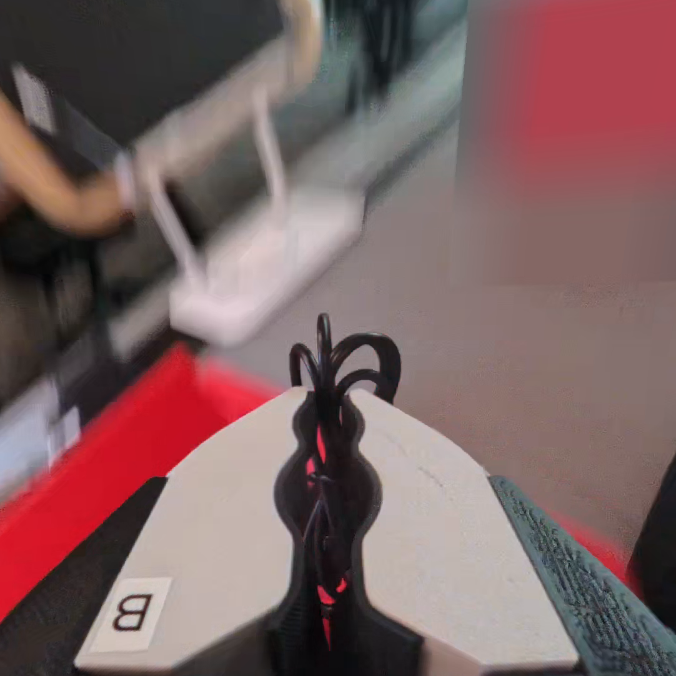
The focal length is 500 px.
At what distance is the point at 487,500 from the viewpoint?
0.085 metres

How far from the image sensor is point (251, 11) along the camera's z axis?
534 mm

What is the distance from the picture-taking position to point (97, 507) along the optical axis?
0.306 meters

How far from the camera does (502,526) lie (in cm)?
7.9

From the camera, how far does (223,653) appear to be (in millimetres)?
58

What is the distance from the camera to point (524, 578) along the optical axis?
0.069 meters

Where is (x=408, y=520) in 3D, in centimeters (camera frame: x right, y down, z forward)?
(1.2, 3.2, 8.0)

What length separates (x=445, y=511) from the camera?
82 mm

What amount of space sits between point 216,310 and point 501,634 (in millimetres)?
550

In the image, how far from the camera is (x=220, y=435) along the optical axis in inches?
4.11

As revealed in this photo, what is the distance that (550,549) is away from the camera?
7.5 centimetres

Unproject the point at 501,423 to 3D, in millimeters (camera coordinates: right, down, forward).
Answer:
(109, 61, 331)

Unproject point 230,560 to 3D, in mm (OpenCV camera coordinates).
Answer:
(-17, 35, 72)
